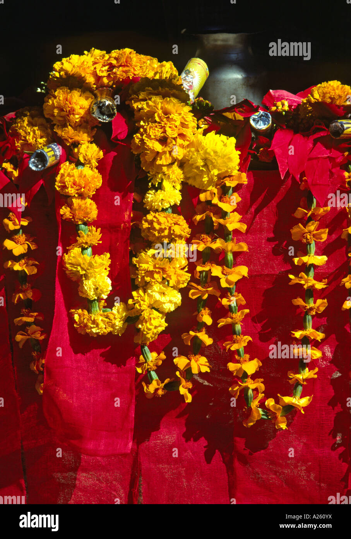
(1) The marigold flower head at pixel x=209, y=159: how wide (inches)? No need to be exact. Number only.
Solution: 3
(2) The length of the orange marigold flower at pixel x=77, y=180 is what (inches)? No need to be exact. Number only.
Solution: 2
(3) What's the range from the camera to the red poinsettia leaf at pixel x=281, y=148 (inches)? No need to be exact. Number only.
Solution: 34
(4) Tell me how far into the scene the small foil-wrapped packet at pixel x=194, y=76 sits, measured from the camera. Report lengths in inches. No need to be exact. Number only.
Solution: 38
